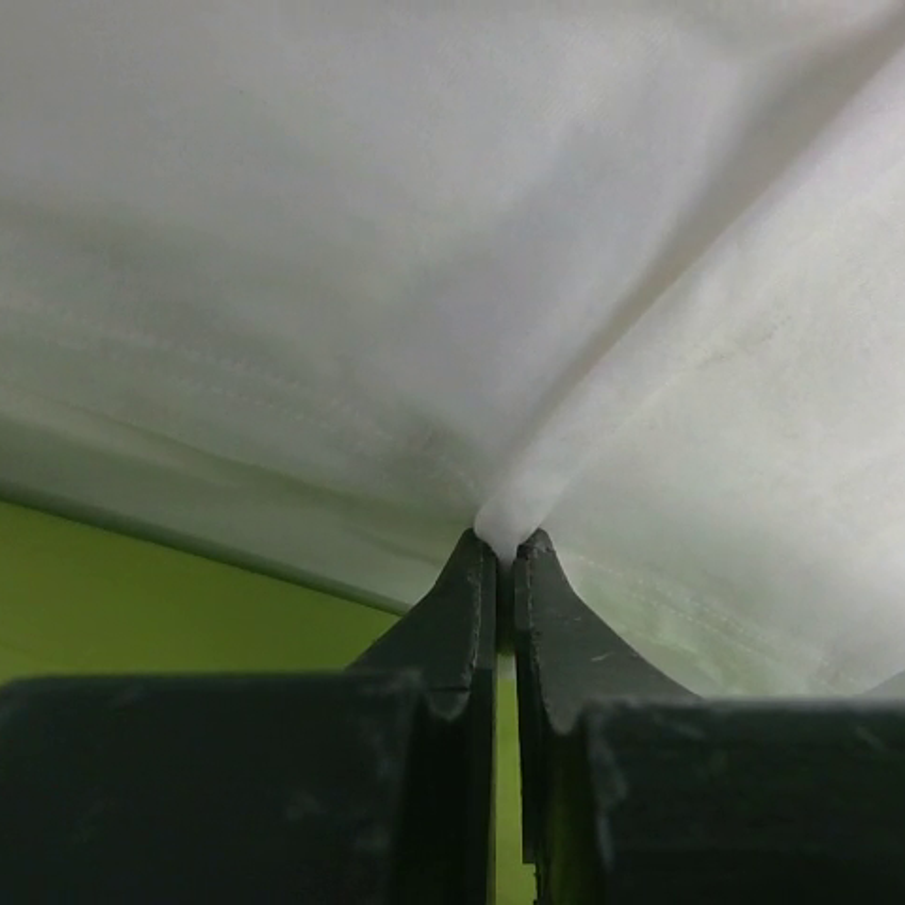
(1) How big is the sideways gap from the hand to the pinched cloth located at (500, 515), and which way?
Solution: Seen from the wrist camera, the pinched cloth located at (500, 515) is offset from the fingertips by 2 mm to the left.
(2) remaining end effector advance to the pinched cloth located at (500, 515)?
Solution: The forward distance from the fingertips along the gripper's pointing direction to the pinched cloth located at (500, 515) is 5 mm.
